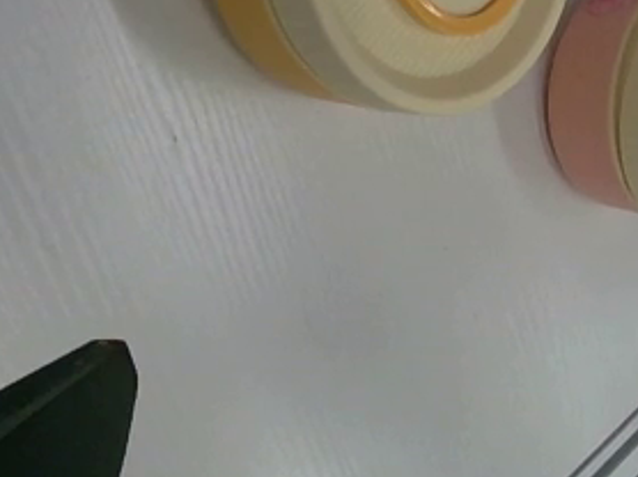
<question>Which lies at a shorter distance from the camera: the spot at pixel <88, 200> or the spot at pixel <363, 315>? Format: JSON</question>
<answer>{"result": "spot at pixel <88, 200>"}</answer>
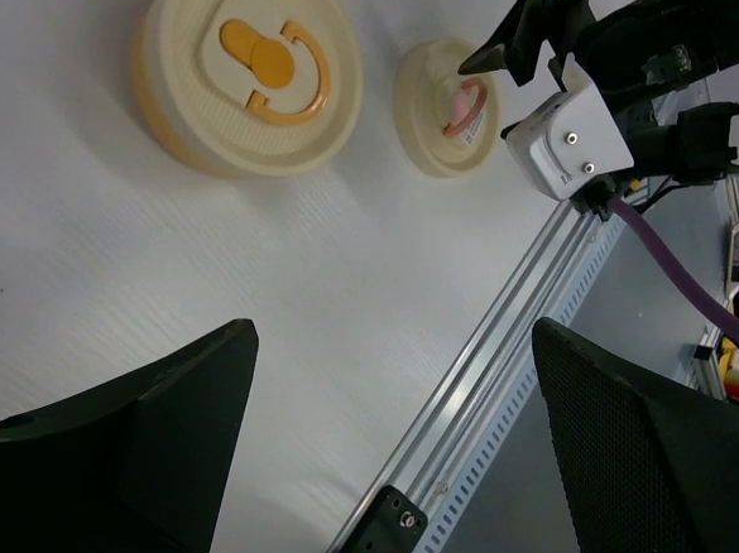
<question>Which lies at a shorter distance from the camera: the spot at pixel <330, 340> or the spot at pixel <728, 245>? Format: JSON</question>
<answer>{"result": "spot at pixel <330, 340>"}</answer>
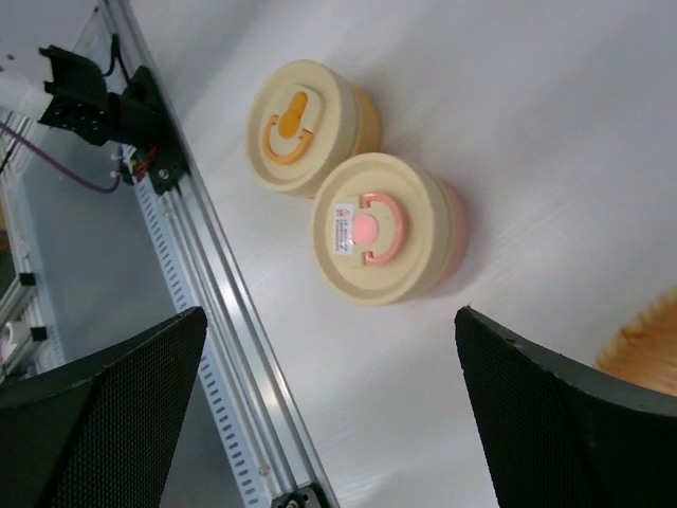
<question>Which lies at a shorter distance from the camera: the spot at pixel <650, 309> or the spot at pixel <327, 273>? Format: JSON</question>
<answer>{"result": "spot at pixel <650, 309>"}</answer>
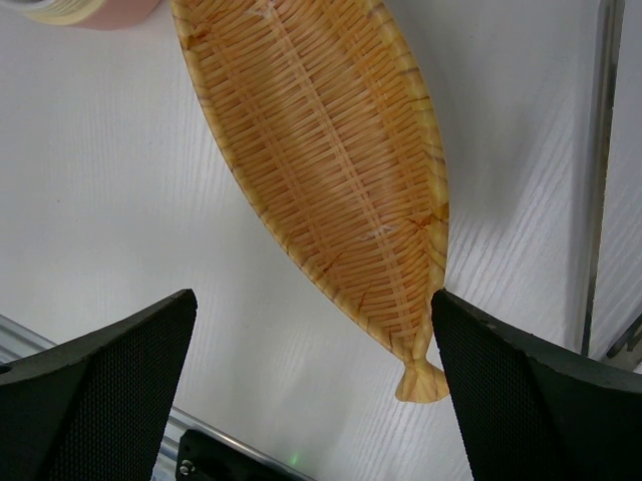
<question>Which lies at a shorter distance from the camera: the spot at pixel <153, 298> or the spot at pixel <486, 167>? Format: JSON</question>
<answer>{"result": "spot at pixel <486, 167>"}</answer>
